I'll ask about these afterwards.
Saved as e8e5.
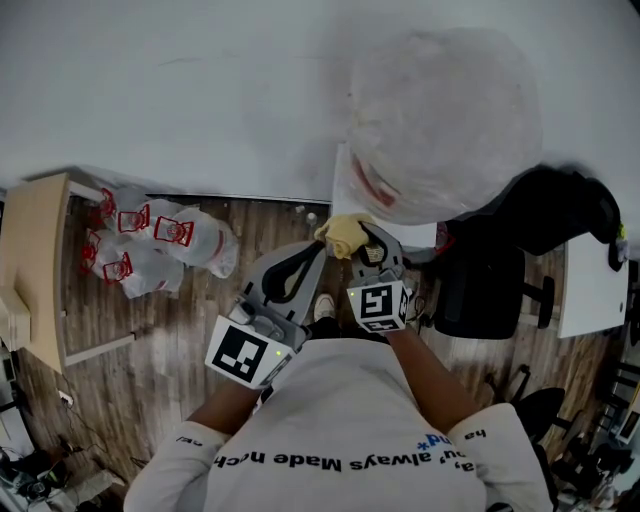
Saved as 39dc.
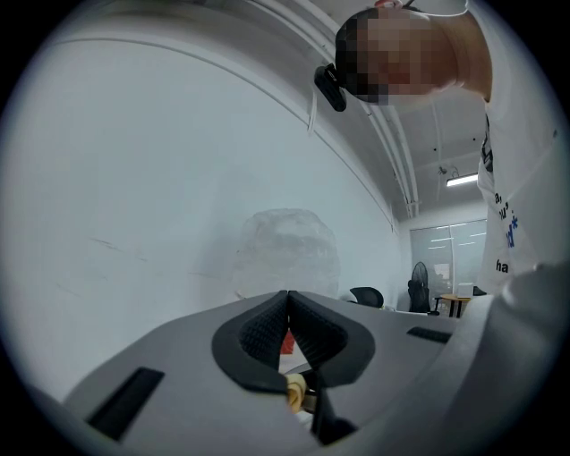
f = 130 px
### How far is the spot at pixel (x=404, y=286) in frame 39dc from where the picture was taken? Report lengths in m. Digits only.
2.506

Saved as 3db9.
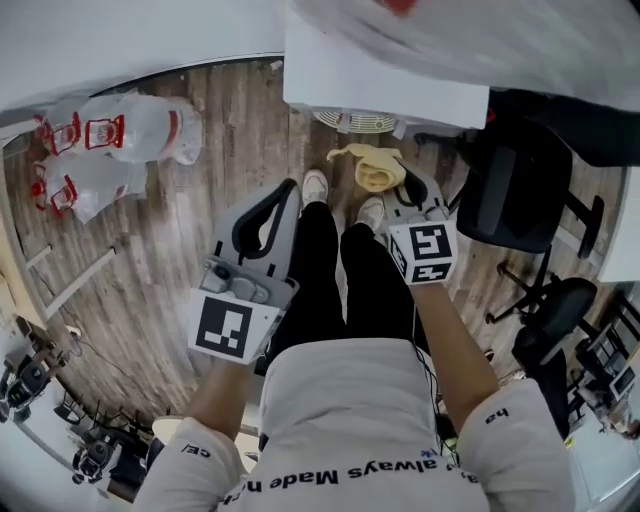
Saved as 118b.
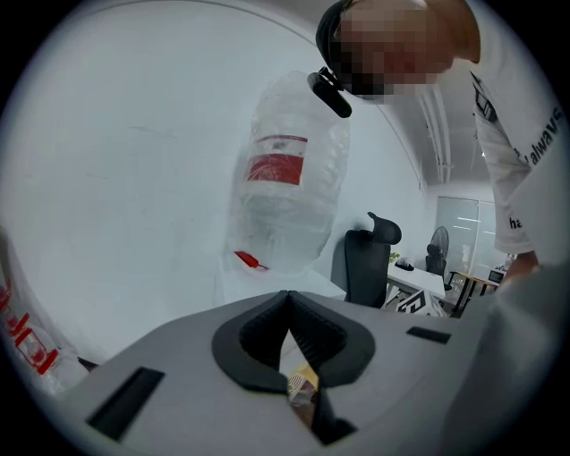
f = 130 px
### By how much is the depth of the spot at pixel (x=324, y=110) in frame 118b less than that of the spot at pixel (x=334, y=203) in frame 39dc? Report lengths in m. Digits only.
0.588

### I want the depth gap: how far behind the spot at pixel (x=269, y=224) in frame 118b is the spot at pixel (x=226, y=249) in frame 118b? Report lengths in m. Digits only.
0.160

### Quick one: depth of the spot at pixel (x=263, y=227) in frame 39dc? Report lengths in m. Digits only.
0.239

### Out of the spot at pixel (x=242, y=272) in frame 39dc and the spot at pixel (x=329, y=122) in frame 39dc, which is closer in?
spot at pixel (x=242, y=272) in frame 39dc

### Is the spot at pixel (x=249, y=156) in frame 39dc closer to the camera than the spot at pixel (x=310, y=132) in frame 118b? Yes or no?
No.

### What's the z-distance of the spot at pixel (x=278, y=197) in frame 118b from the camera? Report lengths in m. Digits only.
0.233

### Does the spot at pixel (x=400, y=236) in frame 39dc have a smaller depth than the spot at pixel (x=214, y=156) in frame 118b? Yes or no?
No.

